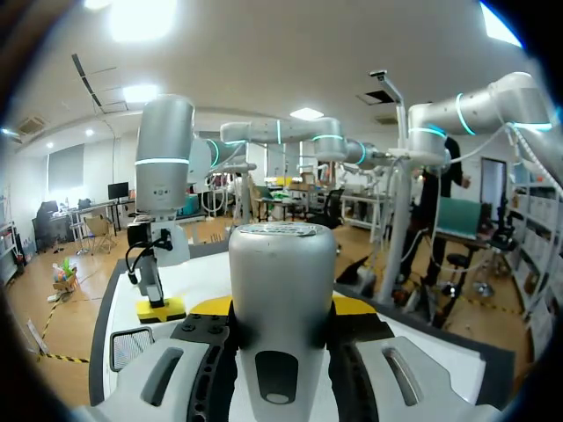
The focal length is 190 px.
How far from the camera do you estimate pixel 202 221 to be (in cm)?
422.8

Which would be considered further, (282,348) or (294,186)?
(294,186)

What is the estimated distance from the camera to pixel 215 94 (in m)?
2.650

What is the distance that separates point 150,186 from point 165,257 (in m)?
0.113

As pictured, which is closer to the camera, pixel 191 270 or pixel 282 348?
pixel 282 348

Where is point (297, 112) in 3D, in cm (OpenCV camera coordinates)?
(26.5, -241.3, 376.3)

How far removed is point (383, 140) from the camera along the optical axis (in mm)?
4256

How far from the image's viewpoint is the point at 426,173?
31.20 inches

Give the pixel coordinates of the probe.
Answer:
(281, 281)

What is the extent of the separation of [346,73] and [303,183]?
2879 mm

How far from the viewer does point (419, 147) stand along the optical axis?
40.3cm

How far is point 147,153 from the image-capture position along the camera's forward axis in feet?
0.674

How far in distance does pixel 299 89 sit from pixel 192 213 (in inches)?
105.30

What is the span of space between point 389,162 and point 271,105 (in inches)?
132.94

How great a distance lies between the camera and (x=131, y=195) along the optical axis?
3410 mm

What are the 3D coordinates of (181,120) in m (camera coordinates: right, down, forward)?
(-0.160, -0.149, 0.225)

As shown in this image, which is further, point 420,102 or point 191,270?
point 420,102

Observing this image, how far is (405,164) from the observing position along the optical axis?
0.800 m
